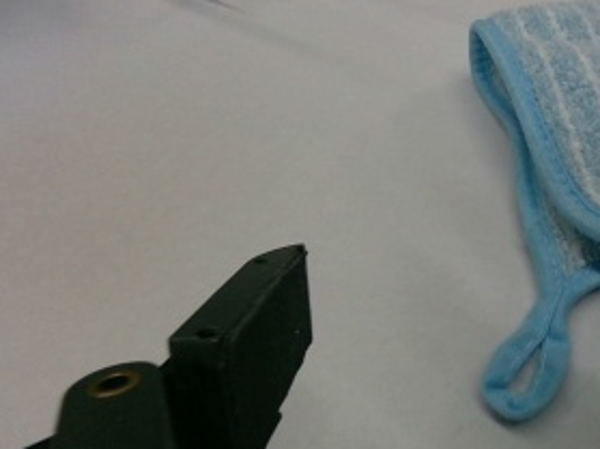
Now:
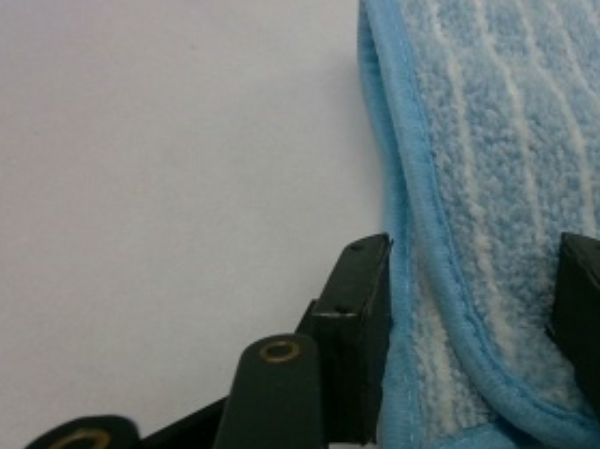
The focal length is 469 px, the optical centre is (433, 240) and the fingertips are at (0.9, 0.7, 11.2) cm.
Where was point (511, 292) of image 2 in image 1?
[597, 173]
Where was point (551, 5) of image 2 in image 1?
out of view
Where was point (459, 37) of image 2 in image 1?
[541, 36]
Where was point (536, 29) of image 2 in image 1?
[593, 23]
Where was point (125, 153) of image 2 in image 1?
[316, 161]
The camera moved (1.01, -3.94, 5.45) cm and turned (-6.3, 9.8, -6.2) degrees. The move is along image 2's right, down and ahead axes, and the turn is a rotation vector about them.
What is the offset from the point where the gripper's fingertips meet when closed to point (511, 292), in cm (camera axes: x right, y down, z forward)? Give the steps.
In image 1: (597, 173)
Lens distortion: small
Without the rotation = (597, 173) rotated by (6.3, -9.8, 6.2) degrees = (522, 137)
Disparity in y = 137 − 292 = -155 px
Pixels from centre = 137 − 240 = -103 px
Depth = (focal length × move down − pixels from centre × move ahead) ÷ disparity = (469 × (-3.94) − (-103) × 5.45) ÷ (-155) = (-1847.86 − (-561.35)) ÷ (-155) = -1286.51 ÷ (-155) = 8.3 cm
Right of the camera = (x − centre x) × depth ÷ focal length = (511 − 433) × 8.3 ÷ 469 = 1.4 cm
Down from the camera = (y − centre y) × depth ÷ focal length = (292 − 240) × 8.3 ÷ 469 = 0.9 cm
From the fingertips = (right, down, depth) − fingertips = (1.4, 0.9, 8.3) − (0.9, 0.7, 11.2) = (0.5, 0.2, -2.9) cm
Would the fingertips close on that exact spot? maybe
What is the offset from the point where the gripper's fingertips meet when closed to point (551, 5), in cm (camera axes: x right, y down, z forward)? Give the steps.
In image 1: out of view, so can't triangulate
Estimated depth ≈ 13.4 cm
Right of the camera = (x − centre x) × depth ÷ focal length = (551 − 433) × 13.4 ÷ 469 = 3.4 cm
Down from the camera = (y − centre y) × depth ÷ focal length = (5 − 240) × 13.4 ÷ 469 = -6.7 cm
From the fingertips = (right, down, depth) − fingertips = (3.4, -6.7, 13.4) − (0.9, 0.7, 11.2) = (2.5, -7.4, 2.2) cm
Would the fingertips close on that exact spot? no
